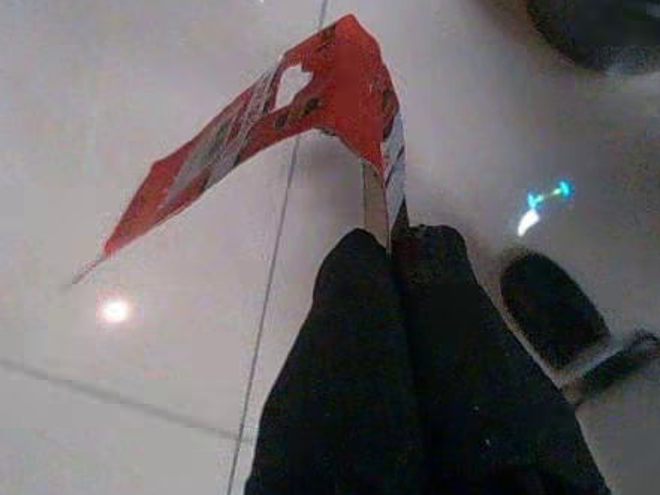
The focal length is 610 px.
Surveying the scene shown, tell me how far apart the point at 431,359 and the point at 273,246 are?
584 millimetres

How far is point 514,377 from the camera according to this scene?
0.063 m

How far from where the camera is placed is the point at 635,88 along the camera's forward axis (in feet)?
1.886

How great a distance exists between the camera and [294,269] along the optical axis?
645 mm

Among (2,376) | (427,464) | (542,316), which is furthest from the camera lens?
(2,376)

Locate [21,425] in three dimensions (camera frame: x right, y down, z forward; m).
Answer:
(-0.367, 0.212, 0.739)

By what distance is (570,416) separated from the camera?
0.065 m

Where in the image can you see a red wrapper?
[291, 115]

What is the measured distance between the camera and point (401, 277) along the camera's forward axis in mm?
82

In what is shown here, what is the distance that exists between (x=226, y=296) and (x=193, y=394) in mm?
118

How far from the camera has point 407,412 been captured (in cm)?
6.2

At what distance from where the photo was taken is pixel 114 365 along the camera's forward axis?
699 mm

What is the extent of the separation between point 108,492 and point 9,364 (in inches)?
7.53

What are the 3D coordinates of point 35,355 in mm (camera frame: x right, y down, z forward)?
(-345, 125, 722)

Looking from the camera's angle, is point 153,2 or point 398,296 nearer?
point 398,296

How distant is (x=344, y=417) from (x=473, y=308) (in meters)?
0.020

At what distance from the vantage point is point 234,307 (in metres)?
0.661
